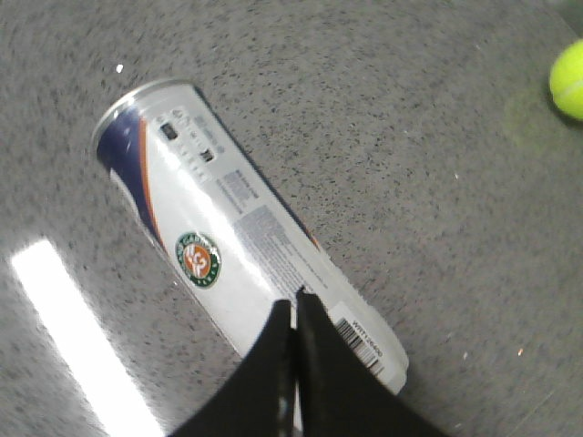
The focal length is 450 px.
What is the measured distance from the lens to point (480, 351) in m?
0.307

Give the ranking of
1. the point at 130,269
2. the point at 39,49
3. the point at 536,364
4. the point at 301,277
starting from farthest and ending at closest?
the point at 39,49, the point at 536,364, the point at 130,269, the point at 301,277

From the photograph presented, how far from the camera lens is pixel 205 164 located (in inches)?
9.10

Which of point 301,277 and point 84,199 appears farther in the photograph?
point 84,199

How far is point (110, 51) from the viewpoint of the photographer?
34.0 centimetres

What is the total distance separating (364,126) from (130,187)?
0.630 feet

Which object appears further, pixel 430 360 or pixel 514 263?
pixel 514 263

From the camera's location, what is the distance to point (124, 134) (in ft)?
0.769

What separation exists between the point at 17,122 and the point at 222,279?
198 millimetres

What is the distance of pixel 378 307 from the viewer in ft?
1.006

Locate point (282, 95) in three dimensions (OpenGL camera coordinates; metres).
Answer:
(-0.004, 0.088, -0.351)

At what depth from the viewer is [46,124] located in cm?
31.2

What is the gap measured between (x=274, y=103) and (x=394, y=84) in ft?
0.340

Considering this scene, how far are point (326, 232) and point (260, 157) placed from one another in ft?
0.243

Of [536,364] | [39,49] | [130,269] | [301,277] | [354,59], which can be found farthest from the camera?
[354,59]

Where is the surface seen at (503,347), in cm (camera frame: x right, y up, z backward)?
(14.7, -9.6, -31.0)

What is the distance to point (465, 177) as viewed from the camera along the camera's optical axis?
352 mm

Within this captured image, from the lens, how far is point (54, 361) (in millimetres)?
265

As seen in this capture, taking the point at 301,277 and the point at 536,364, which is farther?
the point at 536,364

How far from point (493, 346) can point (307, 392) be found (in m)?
0.271

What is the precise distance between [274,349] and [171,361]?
210 millimetres

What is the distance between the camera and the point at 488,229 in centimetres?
34.0

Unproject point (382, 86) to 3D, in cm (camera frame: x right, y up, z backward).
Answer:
(7.7, 9.9, -36.8)
